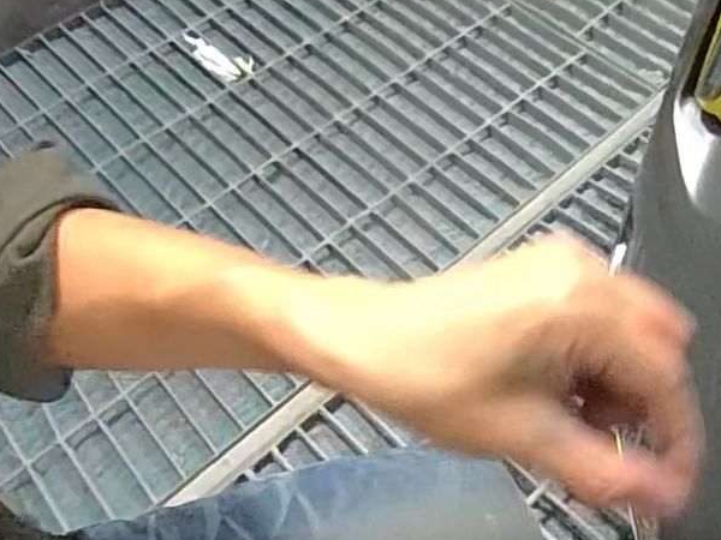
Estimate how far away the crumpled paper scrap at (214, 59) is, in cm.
131.7
